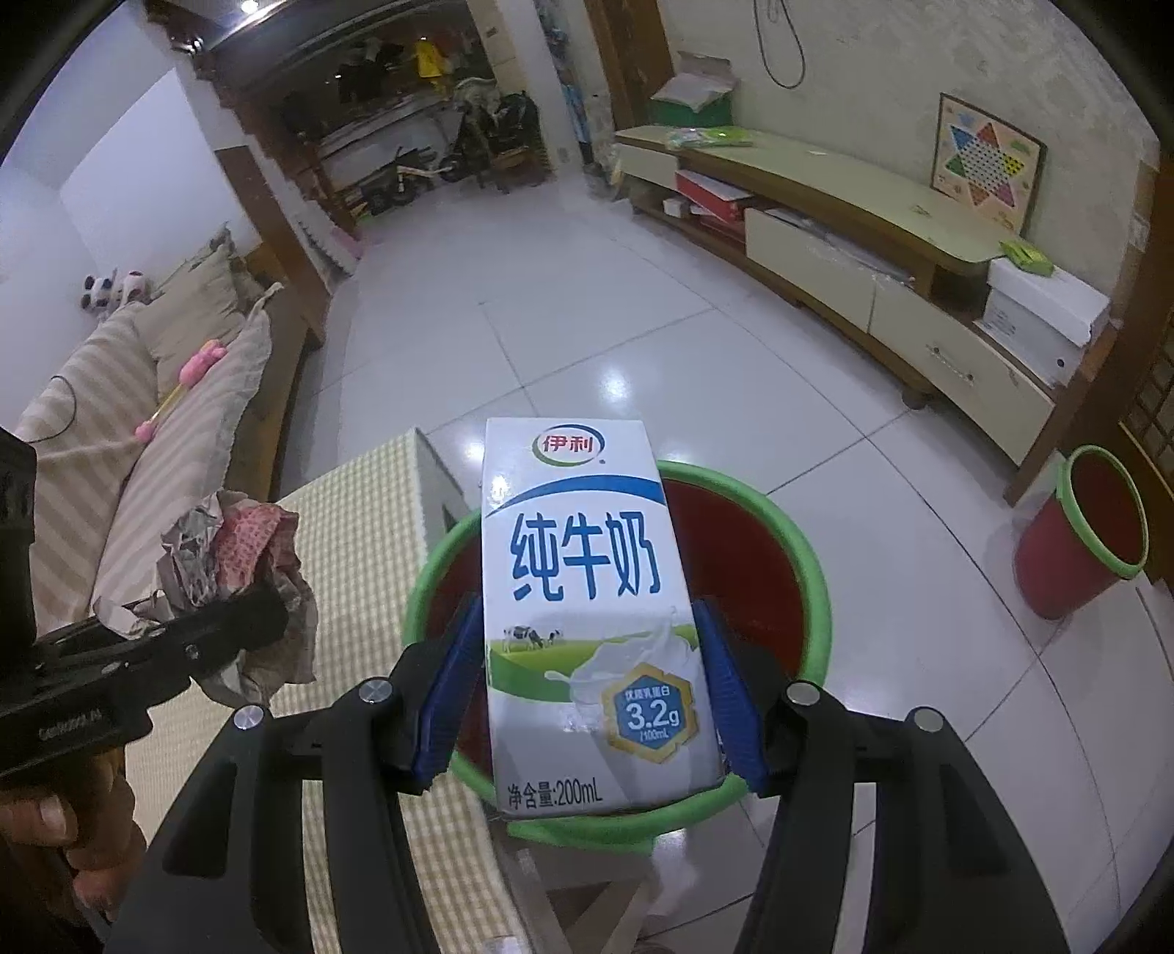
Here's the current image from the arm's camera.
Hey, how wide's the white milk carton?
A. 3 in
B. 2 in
B
